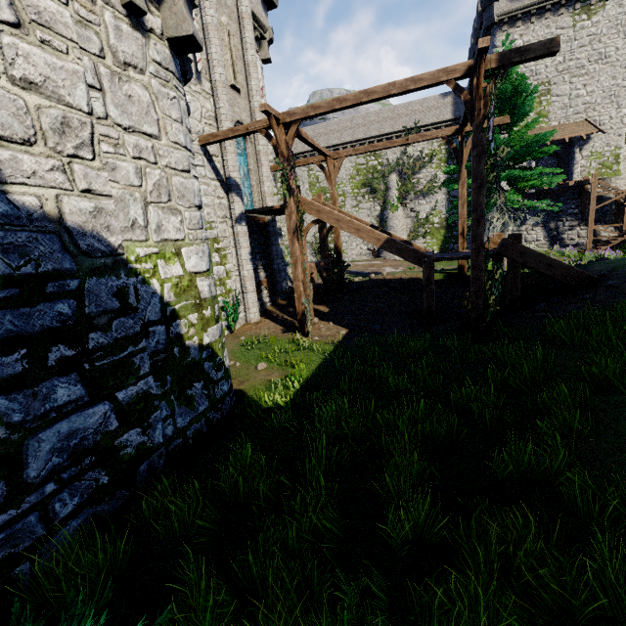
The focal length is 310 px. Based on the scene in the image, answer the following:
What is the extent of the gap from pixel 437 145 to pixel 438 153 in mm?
793

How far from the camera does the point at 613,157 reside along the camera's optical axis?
26.5m

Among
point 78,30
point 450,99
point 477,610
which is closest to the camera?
point 477,610

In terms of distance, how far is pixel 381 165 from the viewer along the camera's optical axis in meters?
35.6

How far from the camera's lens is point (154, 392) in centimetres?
512

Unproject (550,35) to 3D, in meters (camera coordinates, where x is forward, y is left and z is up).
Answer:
(26.08, -19.76, 23.10)

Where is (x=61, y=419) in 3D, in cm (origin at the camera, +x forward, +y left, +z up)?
(385, 310, -131)

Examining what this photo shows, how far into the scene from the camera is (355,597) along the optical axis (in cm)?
287

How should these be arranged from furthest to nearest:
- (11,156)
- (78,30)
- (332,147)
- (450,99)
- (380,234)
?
(332,147) → (450,99) → (380,234) → (78,30) → (11,156)

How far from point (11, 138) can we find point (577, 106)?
124ft

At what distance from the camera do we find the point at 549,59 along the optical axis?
2644cm

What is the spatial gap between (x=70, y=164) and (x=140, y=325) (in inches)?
90.8

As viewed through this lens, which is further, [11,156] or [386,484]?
[386,484]

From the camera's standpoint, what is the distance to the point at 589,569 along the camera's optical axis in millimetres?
2686

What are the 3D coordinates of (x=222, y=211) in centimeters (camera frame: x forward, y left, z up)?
(1330, 385, 430)

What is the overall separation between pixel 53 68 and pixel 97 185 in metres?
1.34

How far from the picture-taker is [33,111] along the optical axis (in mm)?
3639

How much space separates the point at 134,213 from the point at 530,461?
6715mm

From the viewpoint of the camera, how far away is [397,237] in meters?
14.4

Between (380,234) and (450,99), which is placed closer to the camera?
(380,234)

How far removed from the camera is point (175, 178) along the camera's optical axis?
5625 millimetres

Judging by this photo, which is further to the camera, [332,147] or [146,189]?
[332,147]

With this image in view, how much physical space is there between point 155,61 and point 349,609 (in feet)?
25.9
